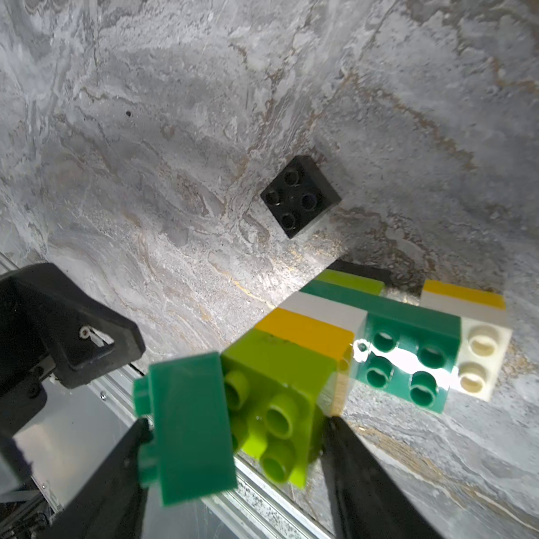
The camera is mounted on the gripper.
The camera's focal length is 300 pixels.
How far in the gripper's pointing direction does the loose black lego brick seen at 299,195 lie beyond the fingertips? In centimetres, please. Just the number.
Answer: 10.4
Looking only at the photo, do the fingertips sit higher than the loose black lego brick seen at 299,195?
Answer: no
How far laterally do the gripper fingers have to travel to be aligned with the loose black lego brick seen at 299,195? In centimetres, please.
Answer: 3.1 right
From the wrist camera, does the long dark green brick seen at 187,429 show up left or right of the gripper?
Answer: left
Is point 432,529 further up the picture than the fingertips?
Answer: no
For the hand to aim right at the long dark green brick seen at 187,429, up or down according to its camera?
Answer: up
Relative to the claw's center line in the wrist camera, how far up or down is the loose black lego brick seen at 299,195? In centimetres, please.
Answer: 4.4 up
